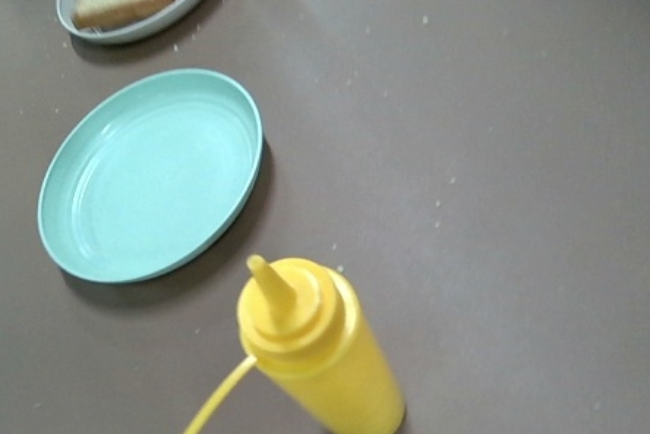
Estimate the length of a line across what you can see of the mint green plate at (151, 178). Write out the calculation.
Real size ≈ 19.7 cm
Edges: (61, 268), (242, 86)
Size in pixels = √((242 - 61)² + (268 - 86)²) = 257 px
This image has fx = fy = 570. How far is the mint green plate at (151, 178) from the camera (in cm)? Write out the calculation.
Depth = focal length × real size / size in pixels = 570 × 19.7 / 257 = 43.7 cm
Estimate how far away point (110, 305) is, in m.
0.426
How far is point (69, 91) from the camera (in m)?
0.562
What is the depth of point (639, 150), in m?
0.341
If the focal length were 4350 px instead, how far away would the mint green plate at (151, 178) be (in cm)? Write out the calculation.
Depth = focal length × real size / size in pixels = 4350 × 19.7 / 257 = 333.4 cm
